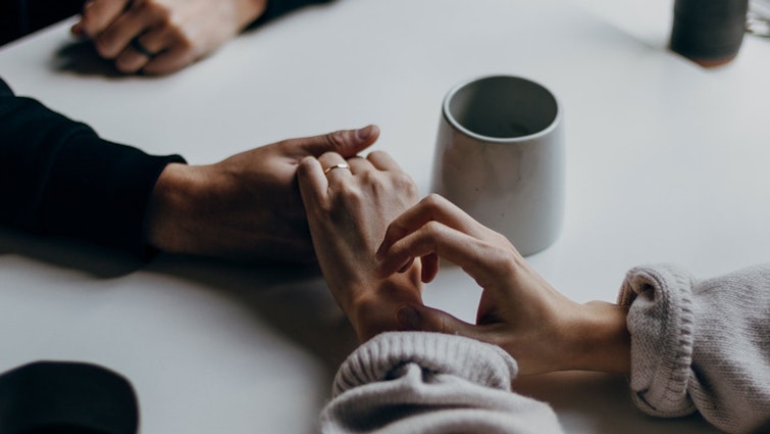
1. Estimate how far from the lens the knitted cuff at (429, 358) is. (in mm)
717
2. longest dimension the knitted cuff at (429, 358)
(in mm)
99
3. need width of the ceramic mug at (503, 157)
(in mm)
93
4. Report the point-to-point distance between the knitted cuff at (429, 358) and the ceramic mug at (503, 157). (in mm)
162
